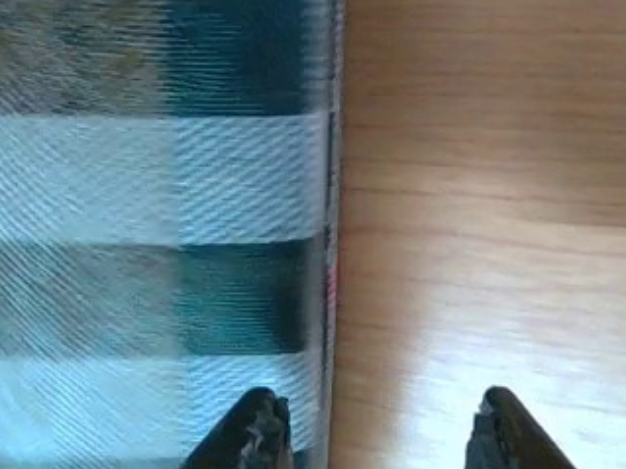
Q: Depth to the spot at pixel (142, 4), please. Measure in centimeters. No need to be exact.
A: The spot at pixel (142, 4) sits about 9 centimeters away.
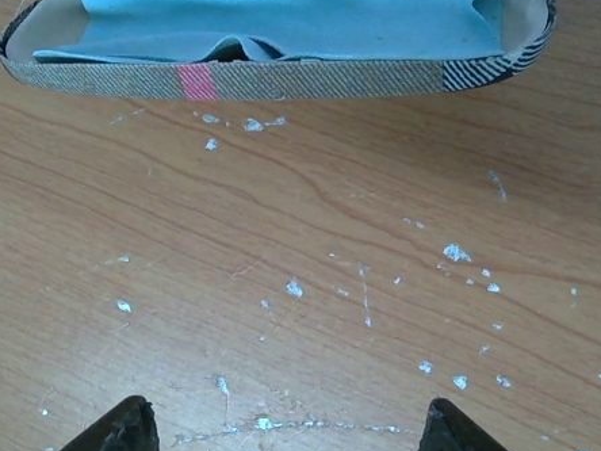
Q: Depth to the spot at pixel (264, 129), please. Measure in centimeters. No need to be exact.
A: The spot at pixel (264, 129) sits about 19 centimeters away.
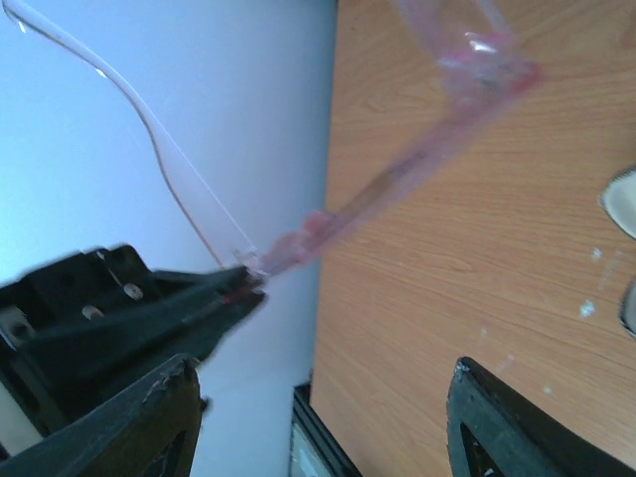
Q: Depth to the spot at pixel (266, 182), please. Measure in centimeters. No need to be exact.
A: The spot at pixel (266, 182) sits about 67 centimeters away.
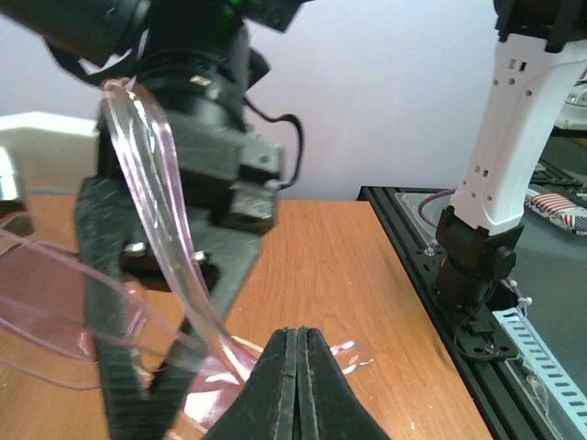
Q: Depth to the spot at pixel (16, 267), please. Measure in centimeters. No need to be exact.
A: The spot at pixel (16, 267) sits about 12 centimeters away.
